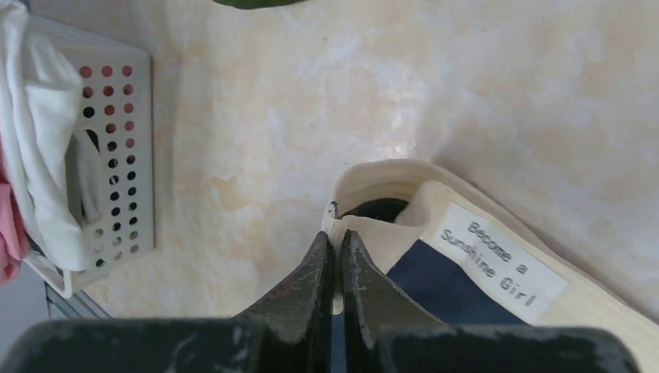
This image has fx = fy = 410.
Between point 365,93 and point 419,174, which is further from where the shot was taken? -> Point 365,93.
What's the distance from my viewpoint to point 211,35 in centimeters? Say it as you would aloud. -> Twenty-nine centimetres.
Say how far point 419,174 is from point 268,247. (Unit: centimeters) Say it as you would aloud. -> Fifteen centimetres.
Tell me the distance from the camera to point 268,247. (Unit: centimeters) Say it as you would aloud. -> Thirty-one centimetres.
How far is point 336,262 from where the picture was taken in centimeters? Say it as you would aloud. -> Twelve centimetres.
